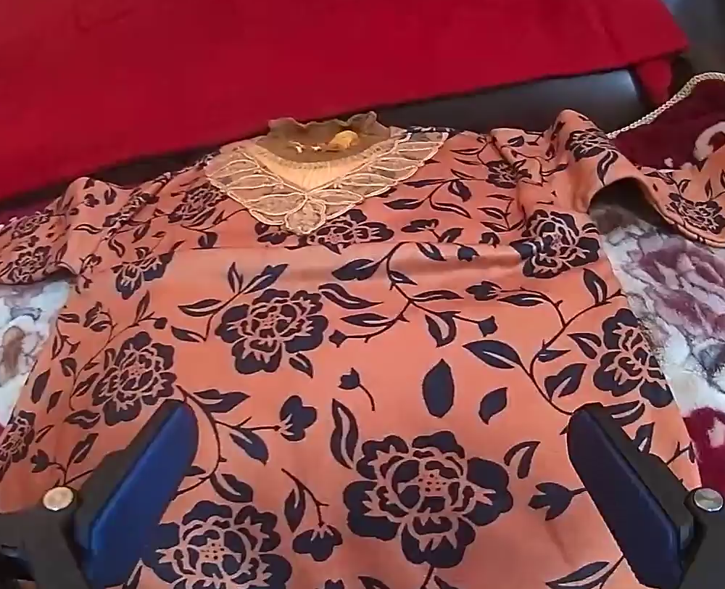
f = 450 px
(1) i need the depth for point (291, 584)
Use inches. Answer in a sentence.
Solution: Point (291, 584) is at a depth of 7.3 in.
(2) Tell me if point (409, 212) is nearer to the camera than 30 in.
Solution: yes
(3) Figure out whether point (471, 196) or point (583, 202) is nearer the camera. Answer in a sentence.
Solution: Between point (471, 196) and point (583, 202), the nearer to the camera turns out to be point (583, 202).
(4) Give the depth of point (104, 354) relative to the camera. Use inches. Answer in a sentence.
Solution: Seen from the camera, point (104, 354) lies at a depth of 12.1 in.
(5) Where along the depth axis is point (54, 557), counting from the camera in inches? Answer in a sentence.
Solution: From the lens, point (54, 557) is about 2.0 in away.
